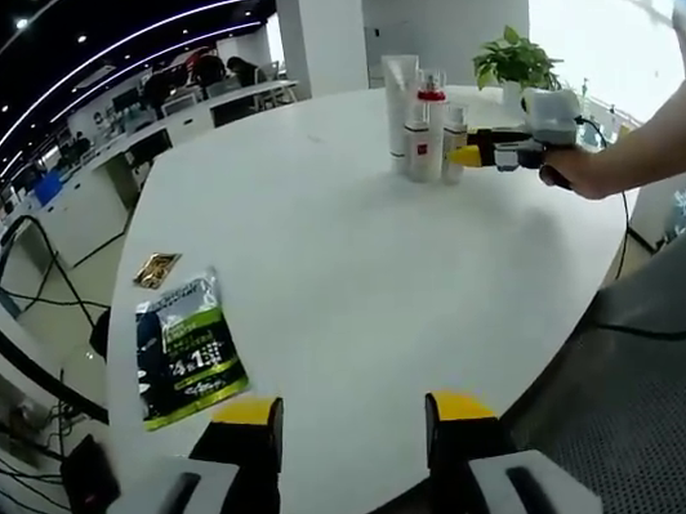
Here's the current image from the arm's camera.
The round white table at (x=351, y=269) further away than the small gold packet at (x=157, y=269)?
No.
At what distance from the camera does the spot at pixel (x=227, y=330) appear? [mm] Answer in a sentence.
Relative to the camera, the spot at pixel (x=227, y=330) sits at a depth of 222 millimeters.
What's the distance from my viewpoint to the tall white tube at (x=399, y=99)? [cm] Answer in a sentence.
The tall white tube at (x=399, y=99) has a depth from the camera of 31.8 centimeters.
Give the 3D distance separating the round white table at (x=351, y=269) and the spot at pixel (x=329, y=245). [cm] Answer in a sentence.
distance from the round white table at (x=351, y=269) to the spot at pixel (x=329, y=245) is roughly 4.5 centimeters
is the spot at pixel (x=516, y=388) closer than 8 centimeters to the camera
No.
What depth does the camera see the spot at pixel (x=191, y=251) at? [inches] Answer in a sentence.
Seen from the camera, the spot at pixel (x=191, y=251) lies at a depth of 12.6 inches.
